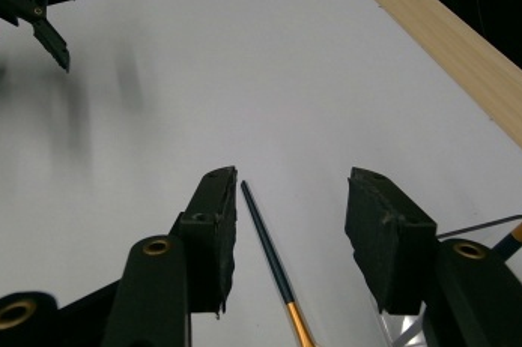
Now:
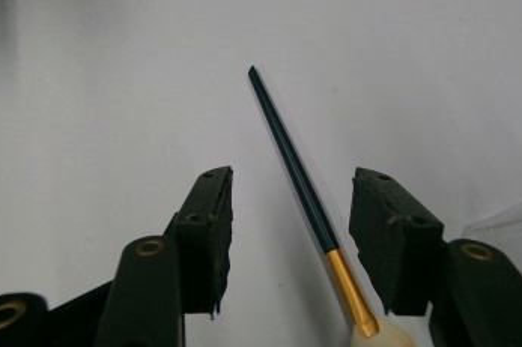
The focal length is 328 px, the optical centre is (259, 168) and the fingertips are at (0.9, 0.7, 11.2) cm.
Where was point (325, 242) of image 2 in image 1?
[285, 296]
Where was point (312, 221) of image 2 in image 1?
[276, 278]
